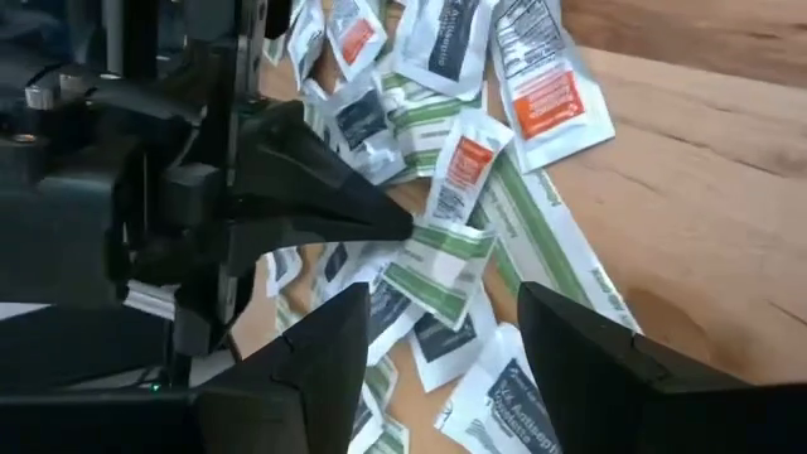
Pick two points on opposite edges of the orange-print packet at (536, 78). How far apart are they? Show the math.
Physical size ≈ 2.9 cm
Edge pixels: (500, 91), (583, 63)
Apparent size = √((583 - 500)² + (91 - 63)²) = 88 px
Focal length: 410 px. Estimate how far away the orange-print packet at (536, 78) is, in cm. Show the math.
Distance from the camera = focal length · physical size / apparent size = 410 · 2.9 / 88 = 13.5 cm
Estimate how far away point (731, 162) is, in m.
0.097
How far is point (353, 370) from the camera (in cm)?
8.5
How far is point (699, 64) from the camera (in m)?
0.102
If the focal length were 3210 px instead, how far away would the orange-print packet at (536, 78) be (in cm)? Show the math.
Distance from the camera = focal length · physical size / apparent size = 3210 · 2.9 / 88 = 105.8 cm
